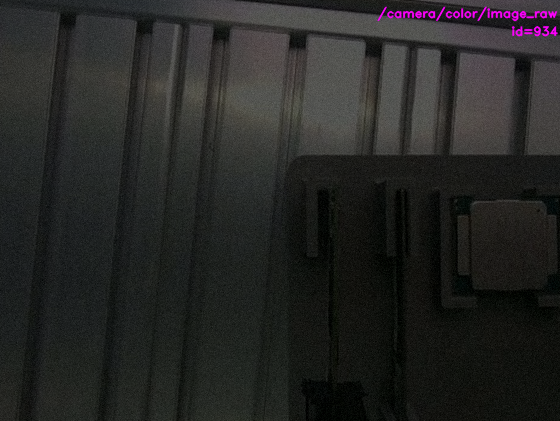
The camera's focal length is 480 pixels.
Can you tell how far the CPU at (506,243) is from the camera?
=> about 21.9 centimetres
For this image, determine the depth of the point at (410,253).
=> about 21.2 centimetres
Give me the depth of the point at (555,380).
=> about 22.8 centimetres
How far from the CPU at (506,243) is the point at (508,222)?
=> about 1.0 centimetres
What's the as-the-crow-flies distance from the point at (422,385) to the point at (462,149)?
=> about 12.1 centimetres
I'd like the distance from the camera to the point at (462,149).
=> about 23.9 centimetres
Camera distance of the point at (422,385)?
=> about 23.0 centimetres
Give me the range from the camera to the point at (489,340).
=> about 22.9 centimetres
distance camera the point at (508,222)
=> about 21.9 centimetres
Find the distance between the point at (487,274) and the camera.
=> about 21.9 centimetres
